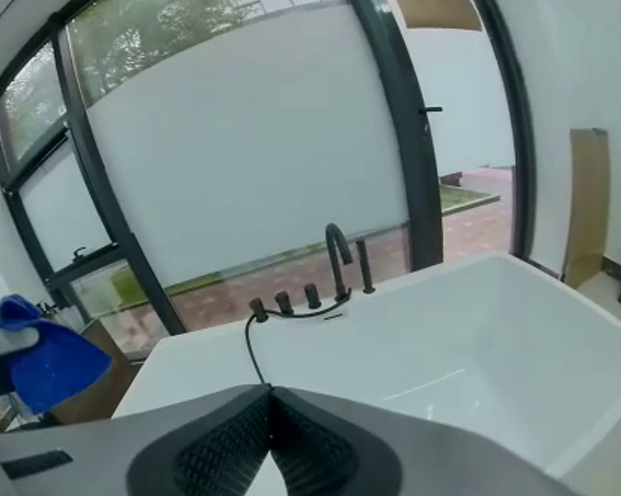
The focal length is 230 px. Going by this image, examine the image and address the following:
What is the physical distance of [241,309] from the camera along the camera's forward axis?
131.1 cm

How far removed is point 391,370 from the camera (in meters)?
0.77

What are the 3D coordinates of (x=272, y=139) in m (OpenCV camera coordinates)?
(-0.167, -0.512, 1.024)

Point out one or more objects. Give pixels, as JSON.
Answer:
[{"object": "curved black tap", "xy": [336, 254]}]

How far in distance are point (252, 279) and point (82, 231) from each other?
1.14 meters

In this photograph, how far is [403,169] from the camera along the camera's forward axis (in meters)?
1.12

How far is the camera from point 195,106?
3.053 ft

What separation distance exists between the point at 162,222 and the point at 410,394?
1.43 metres

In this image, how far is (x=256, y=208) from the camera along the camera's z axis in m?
1.11

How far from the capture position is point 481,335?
754mm

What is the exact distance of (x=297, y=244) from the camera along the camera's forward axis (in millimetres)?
1189

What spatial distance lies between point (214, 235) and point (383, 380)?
103.6 centimetres

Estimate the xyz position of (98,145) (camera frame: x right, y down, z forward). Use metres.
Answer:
(-1.122, -0.617, 0.900)

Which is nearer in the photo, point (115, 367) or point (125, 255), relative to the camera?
point (115, 367)

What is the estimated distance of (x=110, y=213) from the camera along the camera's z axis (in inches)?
37.85

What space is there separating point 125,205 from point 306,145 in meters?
1.02

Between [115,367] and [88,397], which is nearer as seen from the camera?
[88,397]
